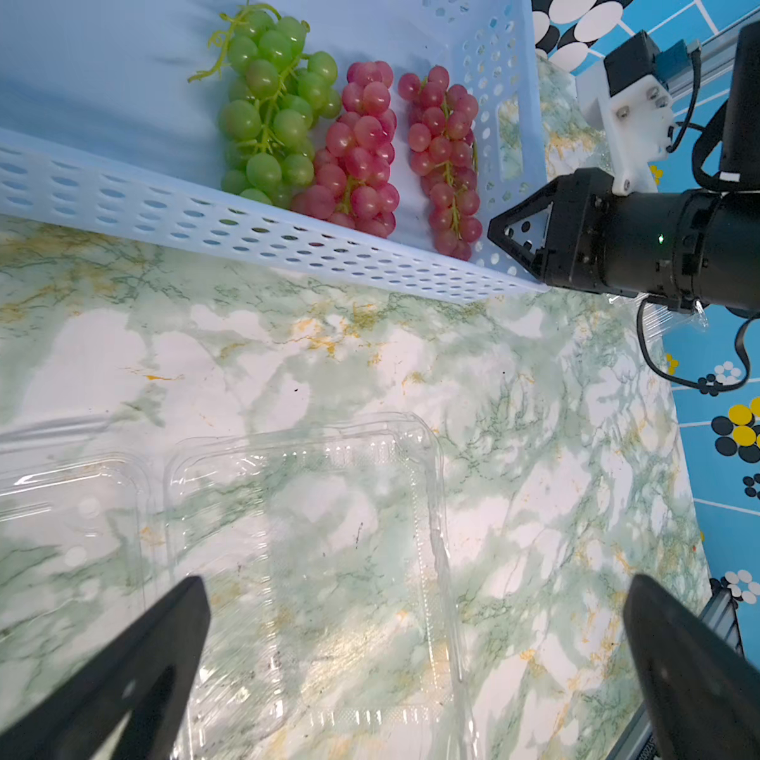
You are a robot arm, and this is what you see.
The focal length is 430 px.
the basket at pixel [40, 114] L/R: left
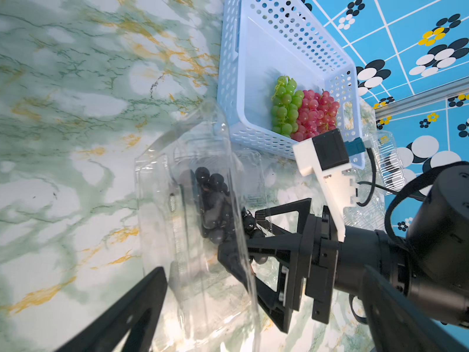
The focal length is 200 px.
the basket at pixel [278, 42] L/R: right
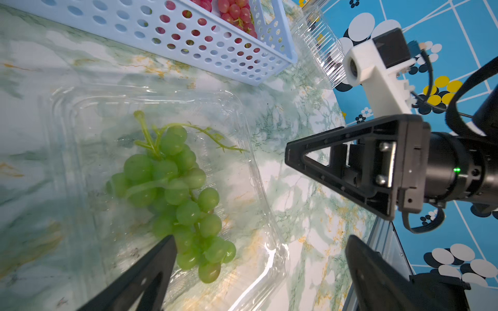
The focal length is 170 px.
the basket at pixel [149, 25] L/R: left
